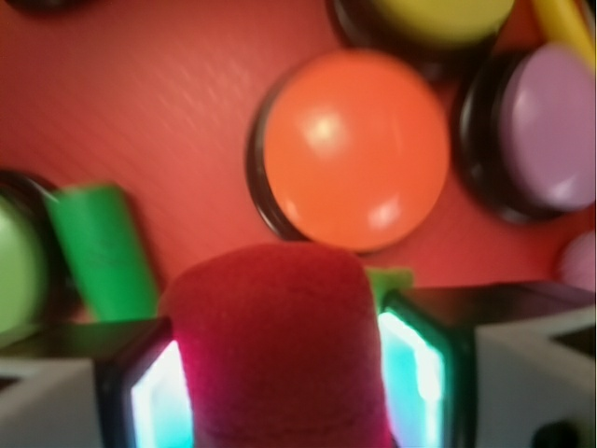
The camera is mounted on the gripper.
Query: Could you estimate how far pixel column 126, row 258 is from the camera (centimeters)?
Result: 12.6 centimeters.
Query: How far off is pixel column 333, row 79 from whoever took this picture (centimeters)?
Result: 11.0 centimeters.
Query: What's the distance from my viewpoint to pixel column 88, row 215 (centimeters)?
Result: 11.9 centimeters.
Query: How much distance separates the camera from pixel column 209, row 208 (centimeters)?
Result: 14.5 centimeters.
Query: What is the depth value of pixel column 395, row 159 (centimeters)?
Result: 11.4 centimeters.
